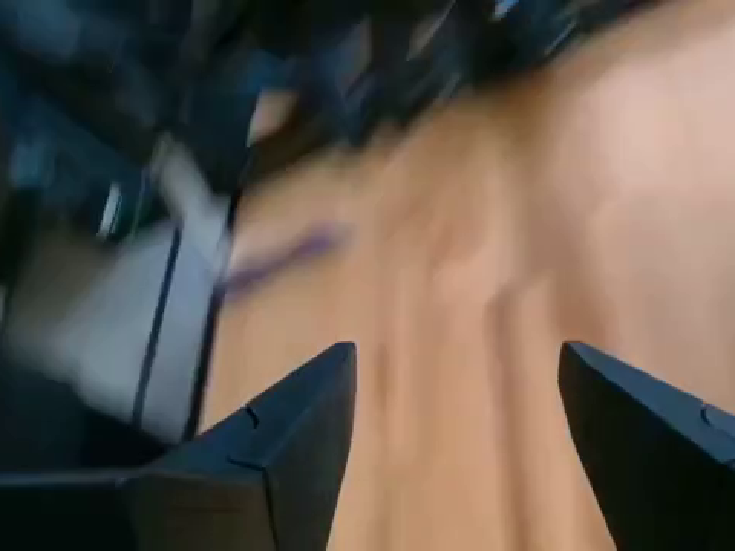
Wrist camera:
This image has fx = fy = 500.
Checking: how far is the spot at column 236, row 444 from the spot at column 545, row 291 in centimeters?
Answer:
31.8 centimeters
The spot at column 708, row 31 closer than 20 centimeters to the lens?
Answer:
No
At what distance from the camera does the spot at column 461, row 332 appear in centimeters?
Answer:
37.6 centimeters
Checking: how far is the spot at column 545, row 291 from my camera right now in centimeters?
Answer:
34.7 centimeters
